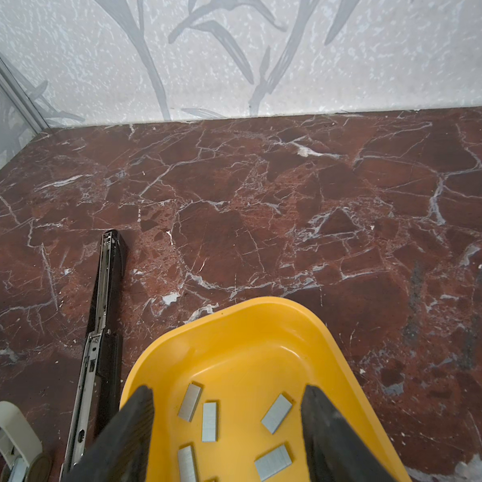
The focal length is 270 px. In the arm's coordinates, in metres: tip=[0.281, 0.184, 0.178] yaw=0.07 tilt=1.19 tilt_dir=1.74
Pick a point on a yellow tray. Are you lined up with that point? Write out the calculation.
Yellow tray: at (259, 348)
Spot straight below the gripper: (269, 449)
Offset right in the picture: about -0.001 m
Offset up in the picture: about 0.074 m
Picture right, in the arm's axes = (cos(yaw), sin(yaw)) = (cos(0.07), sin(0.07)) = (0.998, 0.070)
Picture up, in the arm's axes = (-sin(yaw), cos(yaw)) = (-0.070, 0.998)
Move = offset right * picture right + offset up * picture up = -0.001 * (0.998, 0.070) + 0.074 * (-0.070, 0.998) = (-0.006, 0.074) m
Target = tip + move = (0.281, 0.184) + (-0.006, 0.074) = (0.275, 0.258) m
Distance to move = sqrt((-0.006)^2 + 0.074^2) = 0.074 m
Lined up (within 0.02 m)? 0.074 >= 0.02, so no
